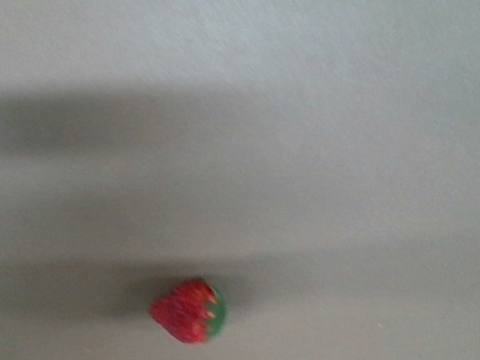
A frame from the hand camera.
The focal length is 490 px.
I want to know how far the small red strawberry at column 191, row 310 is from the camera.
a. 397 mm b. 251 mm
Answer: b
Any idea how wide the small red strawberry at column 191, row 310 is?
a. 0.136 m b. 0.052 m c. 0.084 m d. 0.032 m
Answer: d
